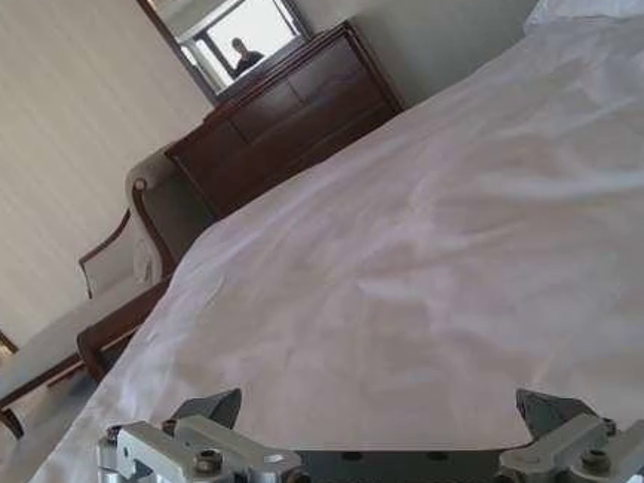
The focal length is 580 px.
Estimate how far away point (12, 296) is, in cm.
406.9
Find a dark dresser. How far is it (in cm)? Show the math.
Pixel: (304, 107)
Endpoints: (192, 182), (375, 63)
Span in pixels = √((375 - 192)² + (182 - 63)²) = 218 px
Real span ≈ 114.3 cm
Distance from the camera = focal length × real span / span in pixels = 580 × 114.3 / 218 = 304.1 cm
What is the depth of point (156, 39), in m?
3.284
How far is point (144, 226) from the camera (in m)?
2.942
